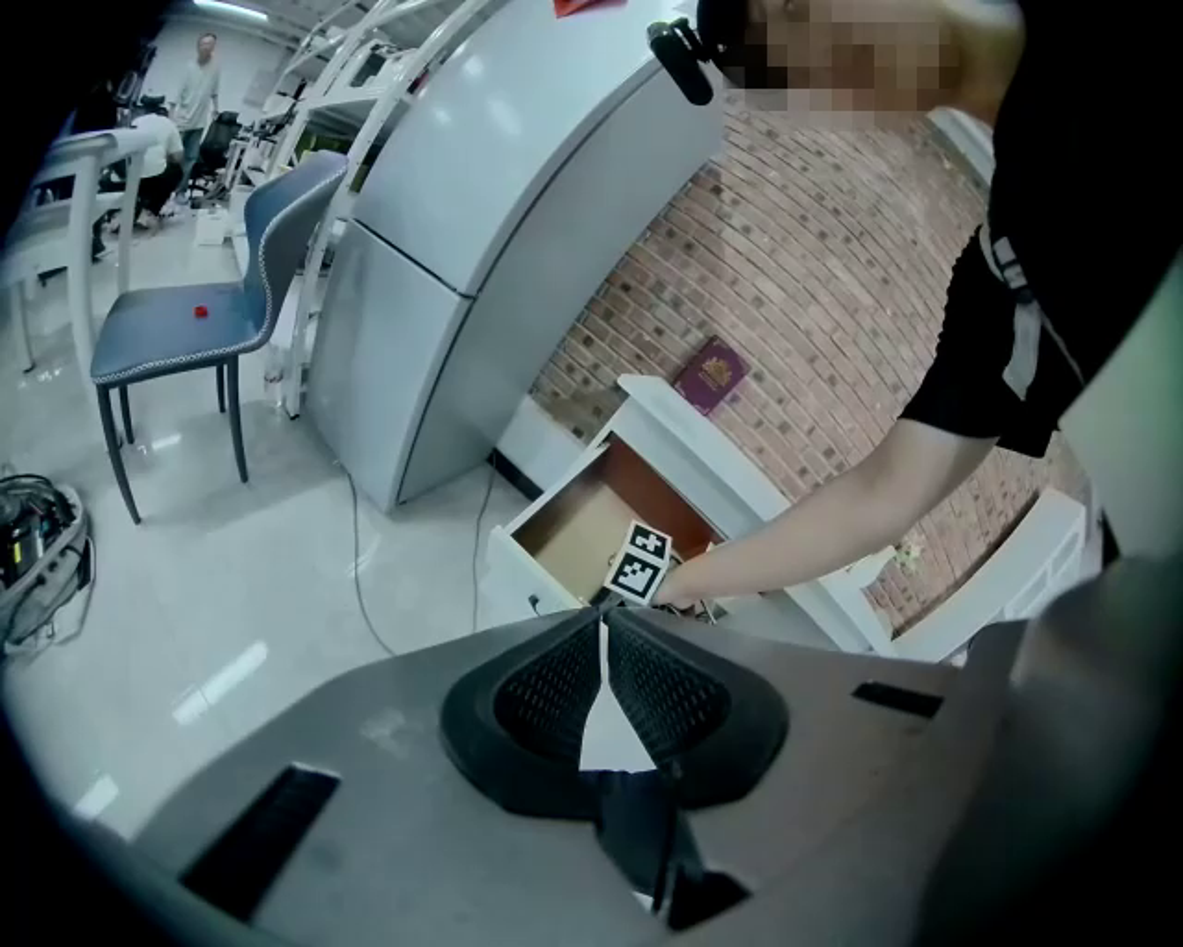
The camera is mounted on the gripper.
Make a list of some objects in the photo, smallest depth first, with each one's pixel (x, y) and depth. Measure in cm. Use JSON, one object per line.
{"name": "white table", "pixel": [658, 426], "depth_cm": 42.4}
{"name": "white drawer cabinet", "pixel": [657, 461], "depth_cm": 47.2}
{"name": "maroon passport", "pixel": [716, 370], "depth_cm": 82.0}

